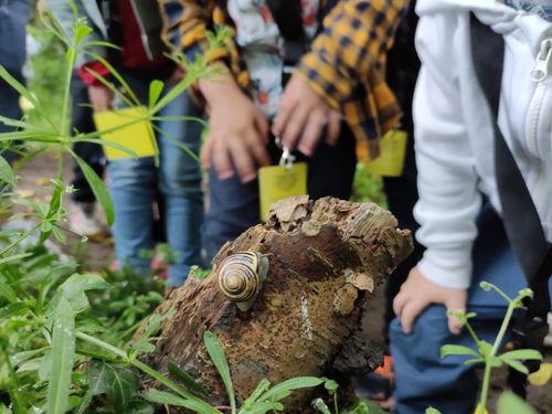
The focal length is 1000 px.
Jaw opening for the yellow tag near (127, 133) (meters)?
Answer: 0.091 m, roughly.
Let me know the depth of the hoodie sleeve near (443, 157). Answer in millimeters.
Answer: I'd say 1320 mm.
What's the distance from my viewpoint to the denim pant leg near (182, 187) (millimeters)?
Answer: Somewhere near 1811 mm.
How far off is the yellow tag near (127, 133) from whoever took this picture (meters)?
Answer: Roughly 1.492 m from the viewpoint.
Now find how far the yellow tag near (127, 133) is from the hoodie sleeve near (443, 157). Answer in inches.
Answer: Roughly 18.7 in.
